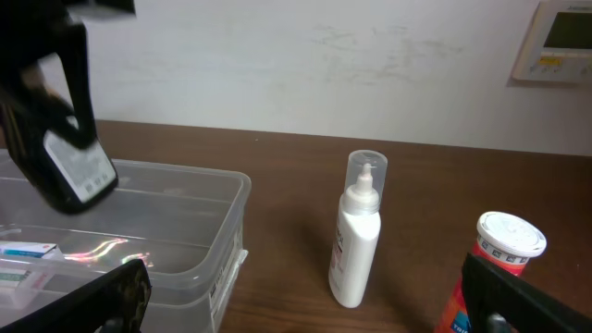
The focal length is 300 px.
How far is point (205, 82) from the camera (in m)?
0.60
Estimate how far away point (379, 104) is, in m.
0.59
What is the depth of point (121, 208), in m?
0.32
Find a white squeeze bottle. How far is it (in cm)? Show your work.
Location: (358, 218)
Opposite edges: (337, 225), (379, 232)
Apparent span = √((379 − 337)² + (232 − 225)²) = 43 px
Actual span ≈ 3.4 cm
Depth = focal length × actual span / apparent span = 300 × 3.4 / 43 = 23.7 cm
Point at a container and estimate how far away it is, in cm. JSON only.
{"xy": [167, 221], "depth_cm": 32.4}
